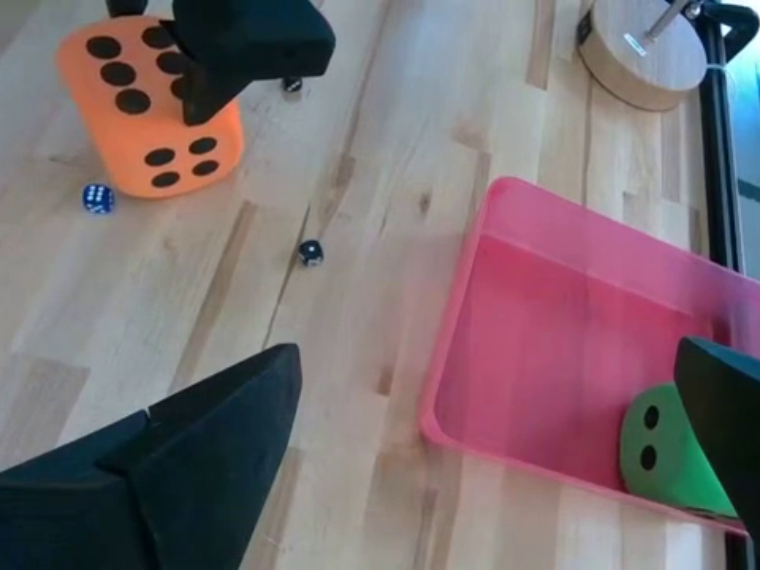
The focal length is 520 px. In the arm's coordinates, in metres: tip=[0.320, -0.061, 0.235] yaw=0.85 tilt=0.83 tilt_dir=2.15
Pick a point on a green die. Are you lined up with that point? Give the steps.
Green die: pixel (667, 469)
Spot straight below the gripper: (360, 471)
Gap right in the picture: about 0.189 m
Gap up in the picture: about 0.001 m
Picture right, in the arm's axes = (cos(yaw), sin(yaw)) = (cos(0.85), sin(0.85)) = (0.660, 0.751)
Picture up, in the arm's axes = (-sin(yaw), cos(yaw)) = (-0.751, 0.660)
Move = gap right * picture right + gap up * picture up = 0.189 * (0.660, 0.751) + 0.001 * (-0.751, 0.660) = (0.124, 0.143) m
Goal = tip + move = (0.320, -0.061) + (0.124, 0.143) = (0.444, 0.082) m
Length of the move = sqrt(0.124^2 + 0.143^2) = 0.189 m
Lined up (within 0.02 m)? 0.189 >= 0.02, so no
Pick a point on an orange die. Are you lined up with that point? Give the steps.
Orange die: pixel (122, 62)
Spot straight below the gripper: (360, 471)
Gap right in the picture: about -0.159 m
Gap up in the picture: about 0.201 m
Picture right, in the arm's axes = (cos(yaw), sin(yaw)) = (cos(0.85), sin(0.85)) = (0.660, 0.751)
Picture up, in the arm's axes = (-sin(yaw), cos(yaw)) = (-0.751, 0.660)
Move = gap right * picture right + gap up * picture up = -0.159 * (0.660, 0.751) + 0.201 * (-0.751, 0.660) = (-0.256, 0.013) m
Goal = tip + move = (0.320, -0.061) + (-0.256, 0.013) = (0.064, -0.048) m
Length of the move = sqrt((-0.256)^2 + 0.013^2) = 0.256 m
Lined up (within 0.02 m)? 0.256 >= 0.02, so no
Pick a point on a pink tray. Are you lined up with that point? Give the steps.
Pink tray: pixel (578, 300)
Spot straight below the gripper: (360, 471)
Gap right in the picture: about 0.168 m
Gap up in the picture: about 0.137 m
Picture right, in the arm's axes = (cos(yaw), sin(yaw)) = (cos(0.85), sin(0.85)) = (0.660, 0.751)
Picture up, in the arm's axes = (-sin(yaw), cos(yaw)) = (-0.751, 0.660)
Move = gap right * picture right + gap up * picture up = 0.168 * (0.660, 0.751) + 0.137 * (-0.751, 0.660) = (0.008, 0.217) m
Goal = tip + move = (0.320, -0.061) + (0.008, 0.217) = (0.328, 0.156) m
Length of the move = sqrt(0.008^2 + 0.217^2) = 0.217 m
Lined up (within 0.02 m)? 0.217 >= 0.02, so no
